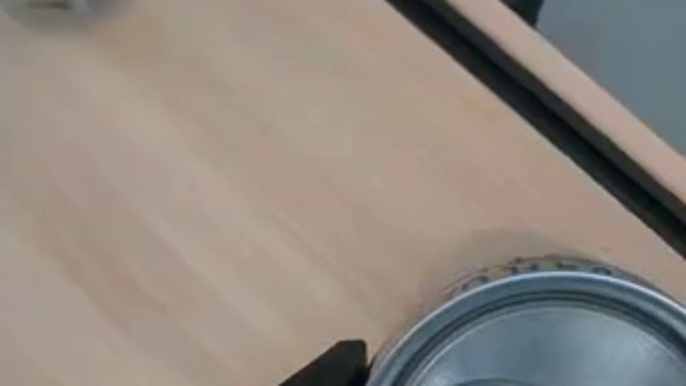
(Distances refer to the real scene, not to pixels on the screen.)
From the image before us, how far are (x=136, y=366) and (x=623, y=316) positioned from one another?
20.3cm

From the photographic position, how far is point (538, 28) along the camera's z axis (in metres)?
1.153

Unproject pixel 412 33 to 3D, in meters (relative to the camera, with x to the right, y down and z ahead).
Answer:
(0.026, -0.057, 0.268)

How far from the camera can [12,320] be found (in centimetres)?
26.3

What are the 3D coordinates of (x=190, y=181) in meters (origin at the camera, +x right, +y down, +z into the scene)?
(-0.049, -0.003, 0.266)

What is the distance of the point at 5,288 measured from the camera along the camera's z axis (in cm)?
26.5

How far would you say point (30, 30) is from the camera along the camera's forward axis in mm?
280

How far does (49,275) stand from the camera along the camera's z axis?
0.265 m

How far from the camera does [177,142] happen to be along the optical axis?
269 millimetres

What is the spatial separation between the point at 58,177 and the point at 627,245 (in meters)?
0.195

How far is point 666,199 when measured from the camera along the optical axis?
0.273 m

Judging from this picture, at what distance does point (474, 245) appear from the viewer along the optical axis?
0.252m

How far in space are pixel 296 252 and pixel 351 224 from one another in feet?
0.068

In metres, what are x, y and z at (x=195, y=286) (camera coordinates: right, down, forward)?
(-0.048, 0.032, 0.259)

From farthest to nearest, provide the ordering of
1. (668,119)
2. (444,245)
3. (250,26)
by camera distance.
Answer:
(668,119) → (250,26) → (444,245)

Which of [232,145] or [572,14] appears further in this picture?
[572,14]

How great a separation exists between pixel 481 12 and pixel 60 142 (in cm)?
16.1

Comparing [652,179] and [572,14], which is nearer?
[652,179]

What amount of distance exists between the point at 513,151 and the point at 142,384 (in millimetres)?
147

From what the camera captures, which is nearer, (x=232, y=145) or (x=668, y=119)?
(x=232, y=145)

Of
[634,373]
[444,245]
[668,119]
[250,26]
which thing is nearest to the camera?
[634,373]

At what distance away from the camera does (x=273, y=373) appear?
25.2cm

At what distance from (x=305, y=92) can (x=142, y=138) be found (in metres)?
0.057
